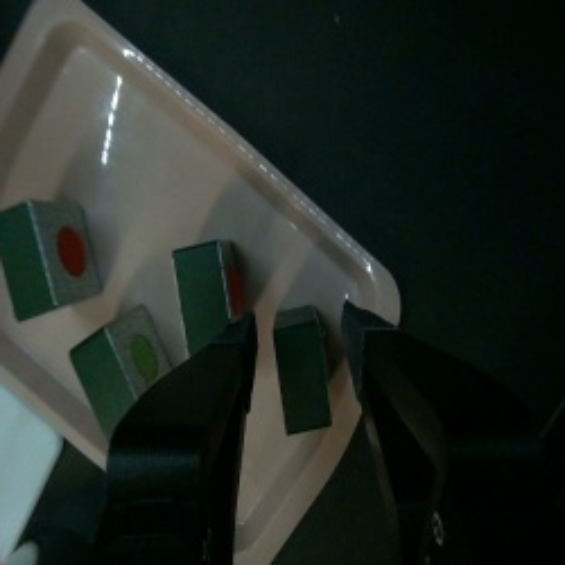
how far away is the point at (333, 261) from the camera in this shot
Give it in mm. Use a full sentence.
The point at (333, 261) appears at a camera distance of 181 mm.
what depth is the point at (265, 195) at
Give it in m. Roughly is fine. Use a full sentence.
Measured from the camera, the point at (265, 195) is 0.18 m away.
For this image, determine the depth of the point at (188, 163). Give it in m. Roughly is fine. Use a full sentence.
The camera is separated from the point at (188, 163) by 0.18 m.
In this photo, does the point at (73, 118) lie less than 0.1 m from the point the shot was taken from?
No
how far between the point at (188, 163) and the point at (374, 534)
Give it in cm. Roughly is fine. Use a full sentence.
A straight line from the point at (188, 163) to the point at (374, 534) would be 18 cm long.
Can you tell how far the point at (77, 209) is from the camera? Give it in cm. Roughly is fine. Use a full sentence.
Looking through the camera, the point at (77, 209) is about 18 cm away.
